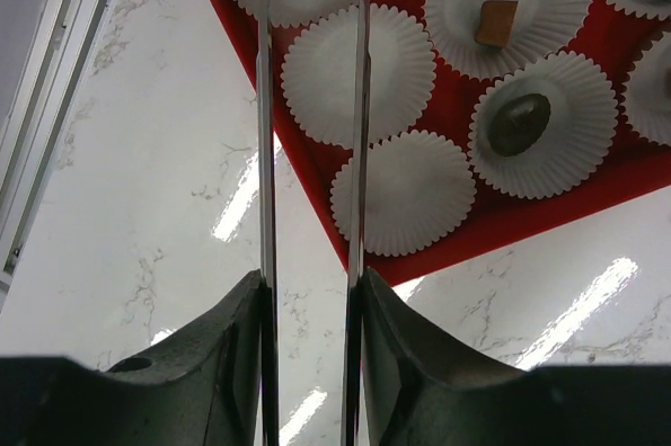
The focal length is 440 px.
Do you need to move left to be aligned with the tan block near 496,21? No.
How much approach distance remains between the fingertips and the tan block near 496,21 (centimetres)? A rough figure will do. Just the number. 13
